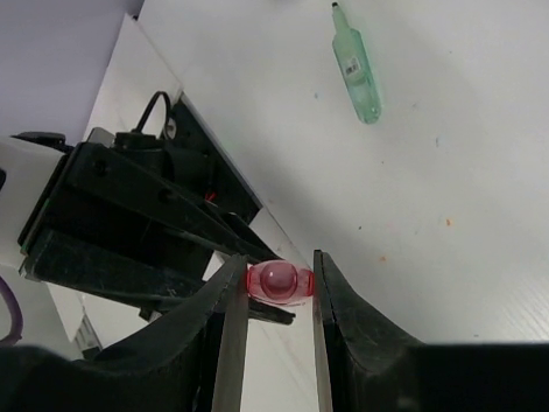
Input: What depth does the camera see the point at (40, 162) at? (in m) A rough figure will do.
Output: 0.22
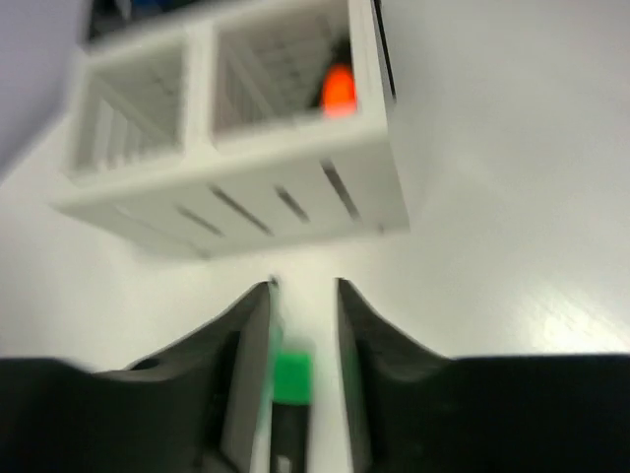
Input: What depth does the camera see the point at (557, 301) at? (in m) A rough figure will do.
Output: 0.24
